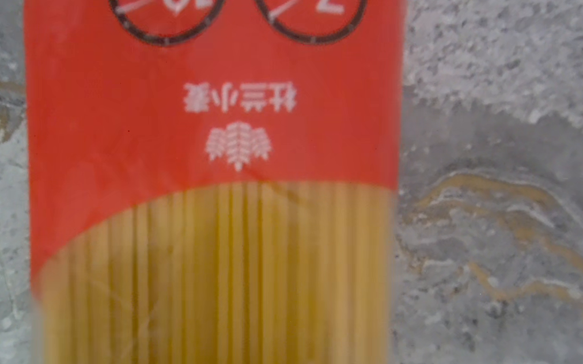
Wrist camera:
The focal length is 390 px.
- larger camera distance the red bag seen at column 212, row 104 or the spot at column 500, row 80: The spot at column 500, row 80.
- distant one of the spot at column 186, row 51, the spot at column 452, row 44: The spot at column 452, row 44.
- lens-to-spot at column 419, row 61 distance: 11.1 cm.
